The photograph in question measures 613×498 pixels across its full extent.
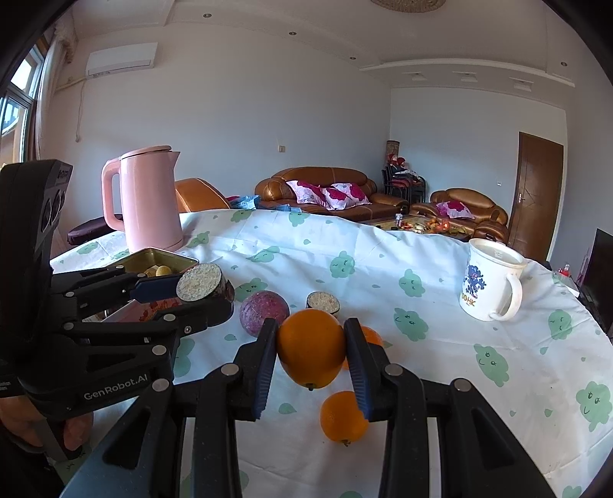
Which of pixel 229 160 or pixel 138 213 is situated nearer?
pixel 138 213

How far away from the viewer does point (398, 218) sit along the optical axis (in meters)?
1.845

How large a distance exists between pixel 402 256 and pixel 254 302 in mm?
272

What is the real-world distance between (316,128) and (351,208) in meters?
1.359

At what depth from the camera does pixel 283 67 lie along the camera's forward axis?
7.572ft

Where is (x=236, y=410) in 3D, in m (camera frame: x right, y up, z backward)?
(-0.023, -0.047, -0.062)

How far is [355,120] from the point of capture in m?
3.387

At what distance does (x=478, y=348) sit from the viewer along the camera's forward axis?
0.211 meters

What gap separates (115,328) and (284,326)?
0.087m

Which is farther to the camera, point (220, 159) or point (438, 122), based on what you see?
point (438, 122)

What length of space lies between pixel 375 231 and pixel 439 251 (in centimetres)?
12.5

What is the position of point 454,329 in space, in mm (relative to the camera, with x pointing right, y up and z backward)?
(183, -83, -248)

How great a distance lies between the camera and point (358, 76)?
3081 millimetres

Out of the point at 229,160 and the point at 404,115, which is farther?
the point at 404,115

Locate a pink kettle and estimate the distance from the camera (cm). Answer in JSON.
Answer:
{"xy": [150, 199], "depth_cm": 37.8}

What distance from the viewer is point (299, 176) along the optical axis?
2.818 meters

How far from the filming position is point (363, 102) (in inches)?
132.54

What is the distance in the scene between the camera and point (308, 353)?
99mm

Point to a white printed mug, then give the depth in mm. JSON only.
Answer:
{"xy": [490, 284], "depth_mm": 238}
